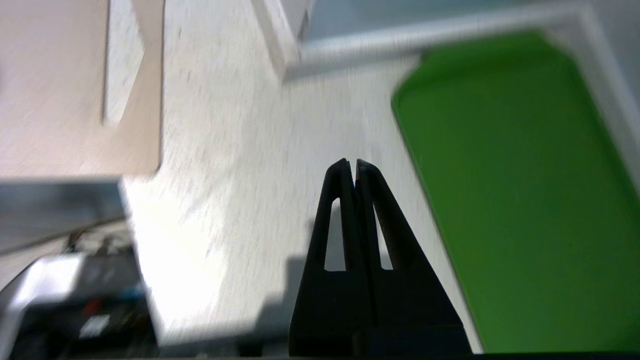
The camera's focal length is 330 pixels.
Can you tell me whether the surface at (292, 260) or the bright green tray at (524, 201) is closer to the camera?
the surface at (292, 260)
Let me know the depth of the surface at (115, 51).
32.2cm
